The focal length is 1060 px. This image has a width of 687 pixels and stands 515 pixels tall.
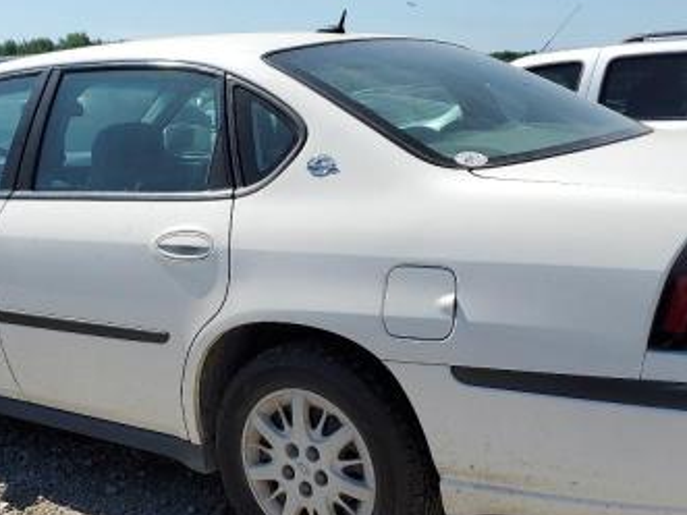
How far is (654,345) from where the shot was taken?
8.12 feet

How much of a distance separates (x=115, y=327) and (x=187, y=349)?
300mm

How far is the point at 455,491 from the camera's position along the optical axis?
2.81 metres

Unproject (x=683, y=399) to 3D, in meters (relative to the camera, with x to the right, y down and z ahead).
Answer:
(0.77, 0.33, 2.46)

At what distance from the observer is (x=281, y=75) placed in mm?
3227

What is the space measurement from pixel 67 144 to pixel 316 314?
4.24ft

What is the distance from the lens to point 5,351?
3.65 m

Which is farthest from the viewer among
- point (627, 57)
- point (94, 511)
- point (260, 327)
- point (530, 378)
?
point (627, 57)

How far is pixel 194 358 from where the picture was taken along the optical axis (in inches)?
124

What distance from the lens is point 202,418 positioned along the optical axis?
3254 millimetres

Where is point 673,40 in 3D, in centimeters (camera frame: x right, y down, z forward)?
(207, -136, 699)

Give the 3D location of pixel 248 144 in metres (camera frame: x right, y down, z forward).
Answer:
(-0.29, -0.34, 3.18)

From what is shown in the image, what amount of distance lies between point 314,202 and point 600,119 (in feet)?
3.89

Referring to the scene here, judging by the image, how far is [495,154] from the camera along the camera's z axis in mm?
2995

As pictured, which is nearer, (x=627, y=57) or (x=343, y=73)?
(x=343, y=73)

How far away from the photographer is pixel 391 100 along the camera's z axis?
10.5 ft

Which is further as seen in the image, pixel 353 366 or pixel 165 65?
pixel 165 65

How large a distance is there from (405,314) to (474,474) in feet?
1.50

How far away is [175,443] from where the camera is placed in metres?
3.34

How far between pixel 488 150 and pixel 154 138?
3.61 feet

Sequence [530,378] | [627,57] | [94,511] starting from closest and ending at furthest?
1. [530,378]
2. [94,511]
3. [627,57]

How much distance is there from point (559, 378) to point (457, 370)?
0.84 feet
